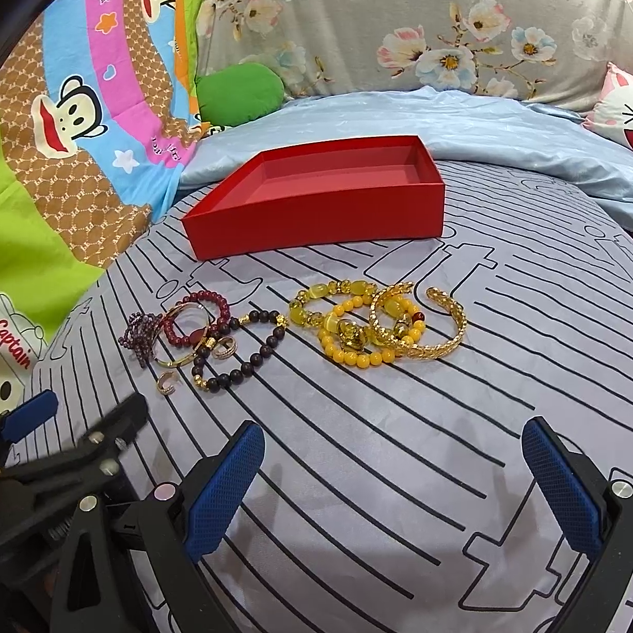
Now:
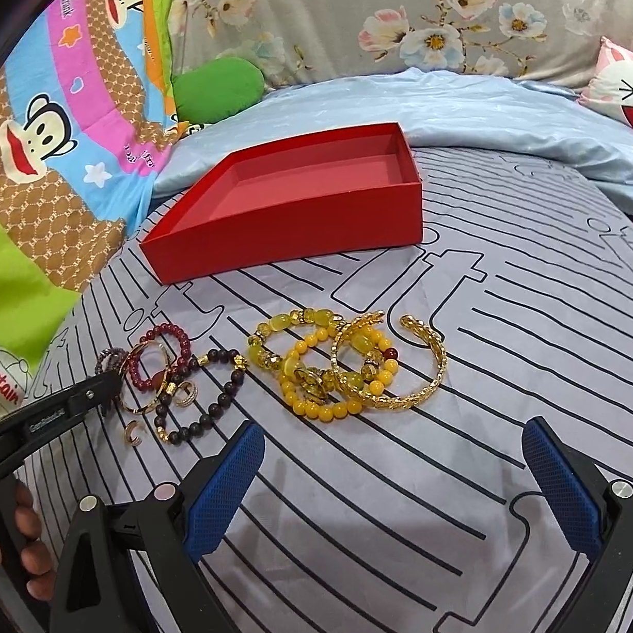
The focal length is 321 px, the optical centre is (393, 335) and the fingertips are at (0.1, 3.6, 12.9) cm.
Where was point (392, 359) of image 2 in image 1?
[420, 320]
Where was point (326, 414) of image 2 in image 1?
[363, 361]
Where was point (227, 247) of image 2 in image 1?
[265, 228]
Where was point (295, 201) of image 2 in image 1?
[331, 192]
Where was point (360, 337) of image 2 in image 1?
[392, 303]
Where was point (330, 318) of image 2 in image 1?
[366, 287]
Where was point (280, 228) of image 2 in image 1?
[319, 214]
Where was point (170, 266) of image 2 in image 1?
[208, 242]
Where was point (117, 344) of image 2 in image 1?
[149, 309]
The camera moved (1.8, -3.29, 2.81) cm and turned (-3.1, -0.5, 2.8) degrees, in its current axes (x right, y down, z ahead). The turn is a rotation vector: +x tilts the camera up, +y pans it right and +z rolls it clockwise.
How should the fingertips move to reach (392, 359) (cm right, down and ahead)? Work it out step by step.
Same point in image 1: (420, 320)
Lens distortion: small
Without the rotation = (420, 320) rotated by (3.1, 0.5, -2.8) degrees = (422, 301)
Disparity in y = 301 - 359 = -58 px
Pixels from centre = 301 - 335 = -34 px
Depth = (focal length × move down - pixels from centre × move ahead) / disparity = (321 × (-3.29) - (-34) × 2.81) / (-58) = (-1056.09 - (-95.54)) / (-58) = -960.55 / (-58) = 16.6 cm
Right of the camera = (x - centre x) × depth / focal length = (392 - 393) × 16.6 / 321 = -0.1 cm
Down from the camera = (y - centre y) × depth / focal length = (359 - 335) × 16.6 / 321 = 1.2 cm
From the fingertips = (right, down, depth) - fingertips = (-0.1, 1.2, 16.6) - (0.1, 3.6, 12.9) = (-0.2, -2.4, 3.7) cm
Between the fingers? no
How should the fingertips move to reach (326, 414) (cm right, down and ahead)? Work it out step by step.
Same point in image 1: (363, 361)
Lens distortion: small
Without the rotation = (363, 361) rotated by (3.1, 0.5, -2.8) degrees = (367, 345)
Disparity in y = 345 - 414 = -69 px
Pixels from centre = 345 - 335 = 10 px
Depth = (focal length × move down - pixels from centre × move ahead) / disparity = (321 × (-3.29) - 10 × 2.81) / (-69) = (-1056.09 - 28.1) / (-69) = -1084.19 / (-69) = 15.7 cm
Right of the camera ≈ -3.4 cm
Down from the camera ≈ 4.0 cm
From the fingertips = (right, down, depth) - fingertips = (-3.4, 4.0, 15.7) - (0.1, 3.6, 12.9) = (-3.5, 0.4, 2.8) cm
Between the fingers? no
